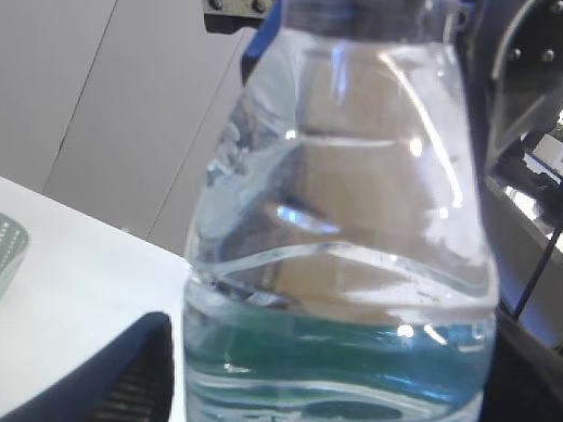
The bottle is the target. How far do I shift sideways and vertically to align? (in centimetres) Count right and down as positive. (+0.3, -3.0)
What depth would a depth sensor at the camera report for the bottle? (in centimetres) 8.6
